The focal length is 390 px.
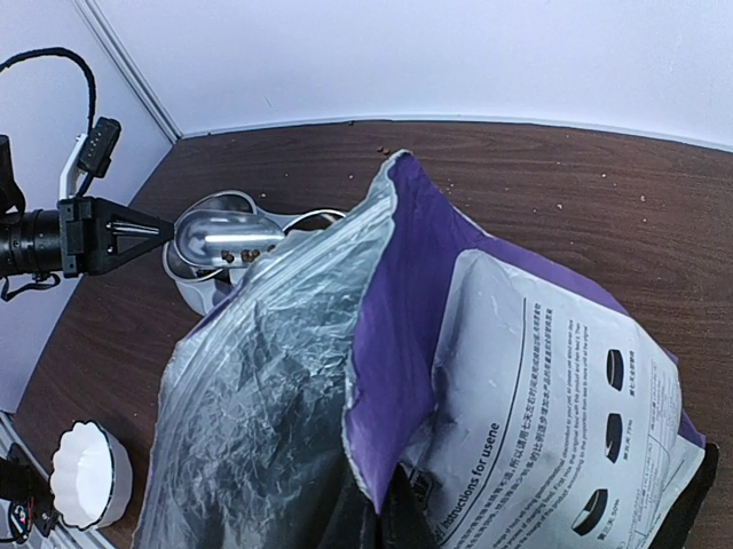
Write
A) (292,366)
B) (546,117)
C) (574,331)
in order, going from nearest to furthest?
(574,331), (292,366), (546,117)

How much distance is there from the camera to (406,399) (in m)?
0.089

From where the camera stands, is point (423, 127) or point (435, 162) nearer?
point (435, 162)

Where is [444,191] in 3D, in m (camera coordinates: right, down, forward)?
(0.091, -0.100, 0.473)

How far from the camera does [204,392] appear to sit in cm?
13.2

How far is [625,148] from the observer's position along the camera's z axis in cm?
44.1

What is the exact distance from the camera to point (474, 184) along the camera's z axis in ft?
1.532

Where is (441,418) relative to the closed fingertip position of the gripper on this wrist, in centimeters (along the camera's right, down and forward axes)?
(1.7, -1.4, 0.9)

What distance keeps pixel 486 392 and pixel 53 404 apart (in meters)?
0.667

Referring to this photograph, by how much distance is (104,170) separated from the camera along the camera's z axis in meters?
0.296

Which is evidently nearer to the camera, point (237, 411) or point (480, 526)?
point (480, 526)

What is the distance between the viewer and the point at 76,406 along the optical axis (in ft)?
1.425

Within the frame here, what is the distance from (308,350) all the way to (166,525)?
8.9 centimetres

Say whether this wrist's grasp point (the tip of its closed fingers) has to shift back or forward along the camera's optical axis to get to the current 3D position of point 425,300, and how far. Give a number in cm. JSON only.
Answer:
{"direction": "forward", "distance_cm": 2.3}

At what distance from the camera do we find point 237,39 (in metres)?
0.560

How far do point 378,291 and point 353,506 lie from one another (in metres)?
0.049

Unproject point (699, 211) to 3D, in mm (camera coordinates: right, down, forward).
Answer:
(404, -75, 357)

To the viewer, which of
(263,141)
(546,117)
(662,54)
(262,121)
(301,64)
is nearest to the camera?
(662,54)

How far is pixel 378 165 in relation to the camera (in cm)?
53.5

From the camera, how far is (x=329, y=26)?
0.506m

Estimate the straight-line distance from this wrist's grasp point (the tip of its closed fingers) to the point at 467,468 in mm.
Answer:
24

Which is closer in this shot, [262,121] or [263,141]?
[263,141]

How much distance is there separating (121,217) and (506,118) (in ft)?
1.704

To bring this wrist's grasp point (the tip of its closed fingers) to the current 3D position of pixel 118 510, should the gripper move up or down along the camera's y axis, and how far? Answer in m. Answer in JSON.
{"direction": "down", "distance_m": 0.216}

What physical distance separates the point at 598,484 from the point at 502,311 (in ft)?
0.218

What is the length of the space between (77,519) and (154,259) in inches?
16.02

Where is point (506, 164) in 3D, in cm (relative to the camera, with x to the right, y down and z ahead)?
(17.6, -14.1, 47.4)
